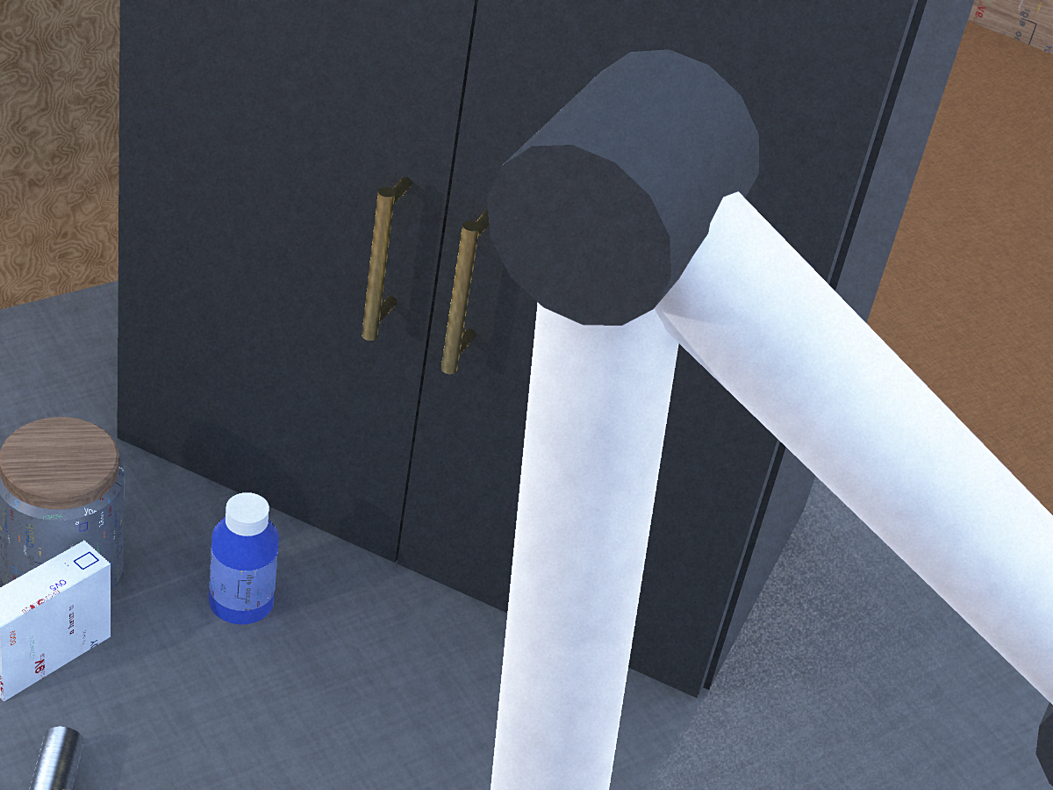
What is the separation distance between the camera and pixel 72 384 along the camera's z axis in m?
1.584

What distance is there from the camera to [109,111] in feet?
5.596

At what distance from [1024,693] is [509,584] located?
15.76 inches

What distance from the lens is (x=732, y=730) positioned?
1413 mm

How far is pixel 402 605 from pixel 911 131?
0.515 m

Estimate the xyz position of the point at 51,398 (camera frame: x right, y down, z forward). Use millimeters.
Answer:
(-381, 2, 1569)

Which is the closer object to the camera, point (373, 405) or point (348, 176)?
point (348, 176)

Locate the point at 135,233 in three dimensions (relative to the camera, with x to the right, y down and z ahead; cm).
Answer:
(-28.0, -11.6, 140.0)

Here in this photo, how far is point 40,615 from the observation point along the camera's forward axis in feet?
4.318

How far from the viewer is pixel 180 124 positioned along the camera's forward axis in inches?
52.03

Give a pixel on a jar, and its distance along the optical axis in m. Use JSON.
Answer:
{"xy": [60, 495], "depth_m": 1.330}

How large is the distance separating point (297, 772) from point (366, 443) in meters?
0.242

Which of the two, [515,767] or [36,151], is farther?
[36,151]

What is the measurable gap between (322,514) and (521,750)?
0.692 meters

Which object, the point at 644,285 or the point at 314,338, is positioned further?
the point at 314,338

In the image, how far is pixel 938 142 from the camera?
3.461m

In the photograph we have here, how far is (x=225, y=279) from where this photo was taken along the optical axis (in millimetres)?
1388

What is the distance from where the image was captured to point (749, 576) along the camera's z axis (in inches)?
54.66
